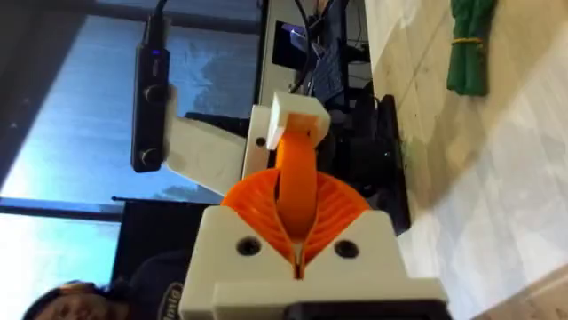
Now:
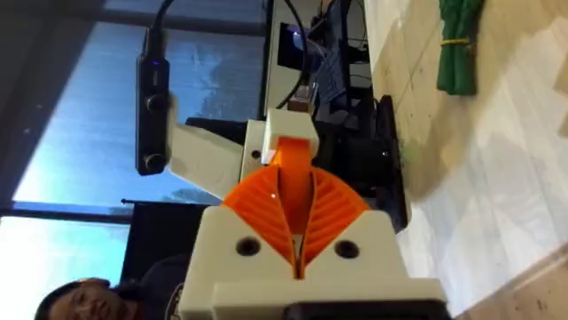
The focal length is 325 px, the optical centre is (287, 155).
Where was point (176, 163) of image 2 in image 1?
[174, 158]
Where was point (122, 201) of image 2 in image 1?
[113, 198]
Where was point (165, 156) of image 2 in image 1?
[162, 152]
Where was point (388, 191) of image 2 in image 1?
[390, 191]
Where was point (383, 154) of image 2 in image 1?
[385, 154]
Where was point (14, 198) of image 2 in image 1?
[1, 194]
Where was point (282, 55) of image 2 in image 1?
[277, 54]
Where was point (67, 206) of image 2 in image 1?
[55, 203]
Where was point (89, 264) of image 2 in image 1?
[77, 263]
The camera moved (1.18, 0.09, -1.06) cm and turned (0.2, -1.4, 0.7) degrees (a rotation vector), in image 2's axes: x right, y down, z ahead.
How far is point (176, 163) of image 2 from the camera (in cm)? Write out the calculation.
Match in image 1: (174, 158)
Lens distortion: small
Corrected for the turn = (174, 158) rotated by (-0.2, 1.4, -0.7) degrees = (183, 160)
Shift in x = 183 - 176 = 7 px, too small to triangulate
Estimated depth ≈ 32.8 cm
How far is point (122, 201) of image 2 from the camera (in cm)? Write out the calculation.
Match in image 1: (113, 198)
Lens distortion: small
Corrected for the turn = (113, 198) rotated by (-0.2, 1.4, -0.7) degrees = (124, 201)
Shift in x = 124 - 122 = 2 px, too small to triangulate
Estimated depth ≈ 182.8 cm
